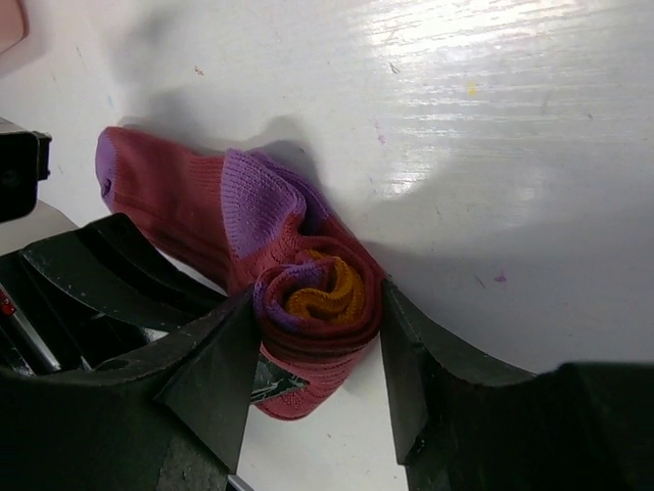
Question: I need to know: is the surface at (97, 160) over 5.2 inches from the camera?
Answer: Yes.

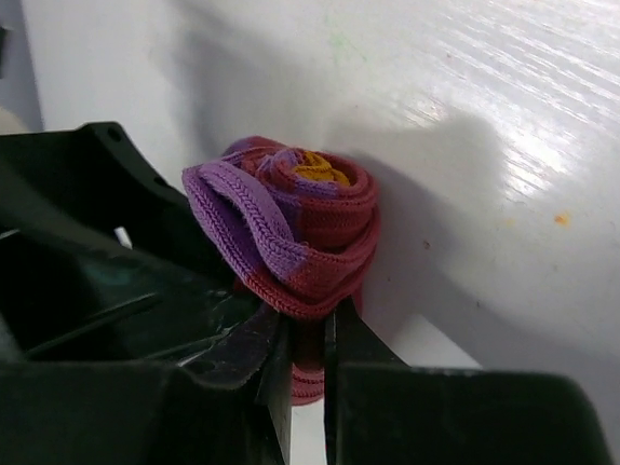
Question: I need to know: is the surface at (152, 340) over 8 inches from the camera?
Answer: No.

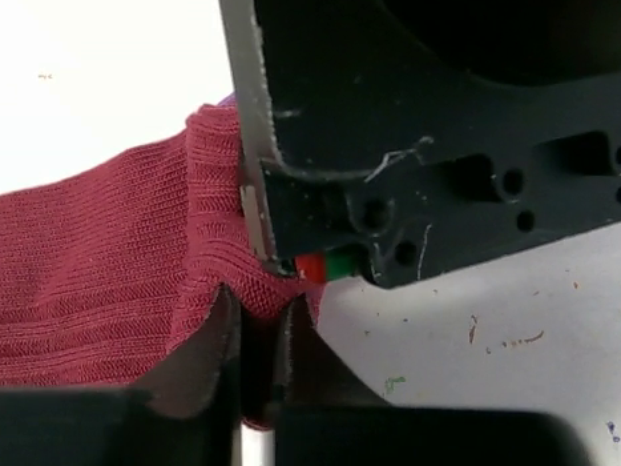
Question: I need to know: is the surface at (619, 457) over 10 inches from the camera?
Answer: No.

